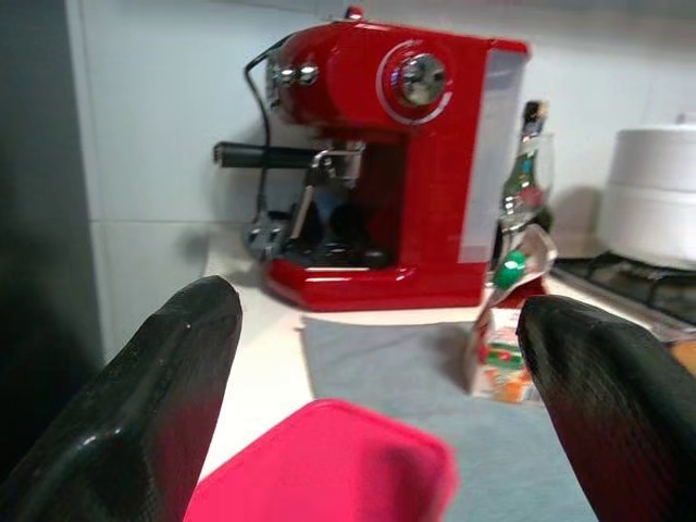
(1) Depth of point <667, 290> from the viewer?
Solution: Roughly 21.0 inches.
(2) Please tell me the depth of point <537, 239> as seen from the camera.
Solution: Roughly 11.9 inches.
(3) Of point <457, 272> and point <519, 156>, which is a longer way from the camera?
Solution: Point <519, 156>.
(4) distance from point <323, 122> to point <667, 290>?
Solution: Roughly 18.1 inches.
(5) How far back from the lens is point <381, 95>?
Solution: Roughly 16.0 inches.
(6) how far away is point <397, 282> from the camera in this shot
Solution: Roughly 18.2 inches.
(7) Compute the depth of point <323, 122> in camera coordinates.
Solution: Roughly 16.8 inches.
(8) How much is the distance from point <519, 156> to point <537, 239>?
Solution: Roughly 13.6 inches.
